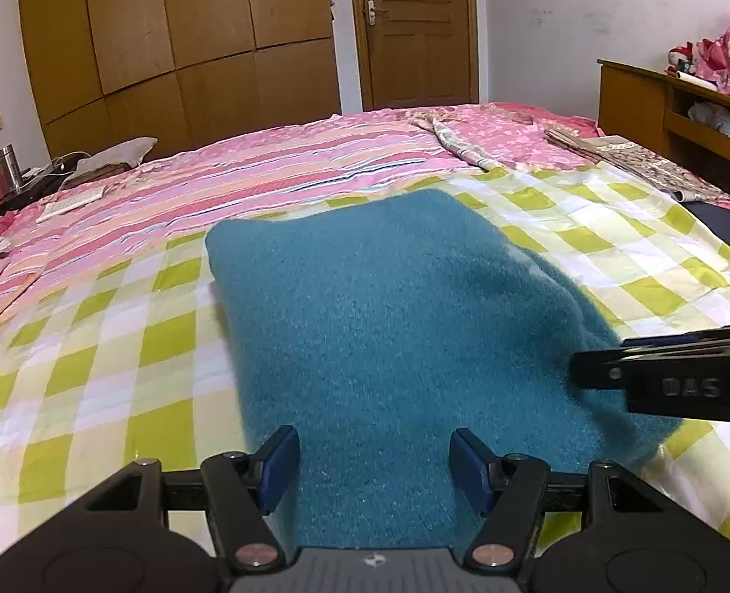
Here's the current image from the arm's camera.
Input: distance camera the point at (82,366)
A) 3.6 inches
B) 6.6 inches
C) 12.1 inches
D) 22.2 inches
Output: C
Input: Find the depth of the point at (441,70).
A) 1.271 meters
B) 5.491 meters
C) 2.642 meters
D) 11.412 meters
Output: C
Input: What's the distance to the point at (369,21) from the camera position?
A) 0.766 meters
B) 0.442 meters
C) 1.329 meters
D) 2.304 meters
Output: D
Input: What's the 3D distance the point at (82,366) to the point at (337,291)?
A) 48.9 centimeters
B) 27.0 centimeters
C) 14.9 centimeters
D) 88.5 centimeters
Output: B
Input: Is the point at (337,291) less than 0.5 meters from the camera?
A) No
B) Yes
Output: B
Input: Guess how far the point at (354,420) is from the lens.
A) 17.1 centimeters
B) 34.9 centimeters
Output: A
